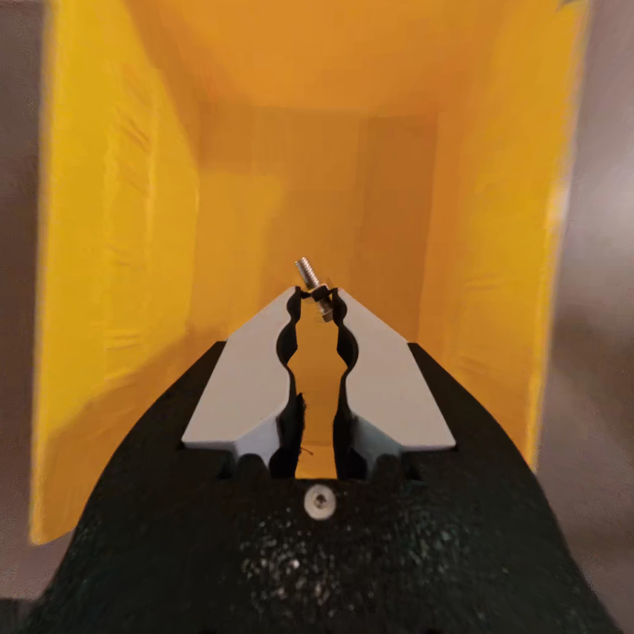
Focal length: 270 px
How far is the spot at pixel 68,512 from the small silver bolt at pixel 313,287? Measure in m. Round it. Just the number.
Answer: 0.16
what depth is the yellow bin at pixel 120,274 at
Measure in m. Round it. Just the number.
Answer: 0.15
Which sits in front relative to the camera, the small silver bolt at pixel 313,287 or the spot at pixel 216,306?
Answer: small silver bolt at pixel 313,287
How far does the camera sit from the spot at pixel 88,461? Measure in m. Round it. Just the number.
Answer: 0.14
The spot at pixel 88,461 is how far from the yellow bin at pixel 120,274? Measure in m. Round it. Just the number.
Answer: 0.10
Guess how far the spot at pixel 320,204 is from the lens. Measure in m. Round it. Just the number.
Answer: 0.21
